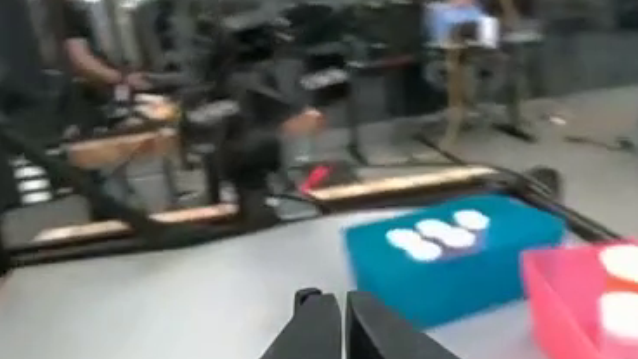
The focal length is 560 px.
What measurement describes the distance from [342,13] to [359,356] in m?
4.14

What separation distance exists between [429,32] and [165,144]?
2517 millimetres

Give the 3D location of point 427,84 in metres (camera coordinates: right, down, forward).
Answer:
(0.764, -0.669, 4.085)

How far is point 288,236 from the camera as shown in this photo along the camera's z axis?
2.464 feet

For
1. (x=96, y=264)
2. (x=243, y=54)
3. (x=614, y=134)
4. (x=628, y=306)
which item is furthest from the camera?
(x=614, y=134)

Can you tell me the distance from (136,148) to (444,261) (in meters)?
1.39

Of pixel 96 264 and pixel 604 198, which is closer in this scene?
pixel 96 264

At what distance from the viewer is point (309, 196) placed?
0.81 m

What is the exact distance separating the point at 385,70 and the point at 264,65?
3.31 meters

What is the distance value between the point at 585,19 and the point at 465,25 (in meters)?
1.24

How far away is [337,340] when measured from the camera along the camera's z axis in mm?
81

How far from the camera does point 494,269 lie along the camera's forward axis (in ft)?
1.60

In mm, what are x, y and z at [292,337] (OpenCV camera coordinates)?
(-4, 24, 82)

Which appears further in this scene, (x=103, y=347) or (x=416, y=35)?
(x=416, y=35)

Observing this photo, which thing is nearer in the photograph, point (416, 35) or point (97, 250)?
point (97, 250)

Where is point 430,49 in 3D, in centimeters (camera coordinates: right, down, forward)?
(73.0, -84.6, 379.4)

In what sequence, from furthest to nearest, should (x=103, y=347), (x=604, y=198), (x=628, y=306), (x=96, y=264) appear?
(x=604, y=198), (x=96, y=264), (x=103, y=347), (x=628, y=306)

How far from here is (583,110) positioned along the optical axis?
4390 millimetres

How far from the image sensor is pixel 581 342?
0.36 m

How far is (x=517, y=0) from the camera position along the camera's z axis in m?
4.32

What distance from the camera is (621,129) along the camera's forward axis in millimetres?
3858

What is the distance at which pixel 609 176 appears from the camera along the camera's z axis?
320.8 centimetres

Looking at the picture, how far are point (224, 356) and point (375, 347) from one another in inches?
17.15
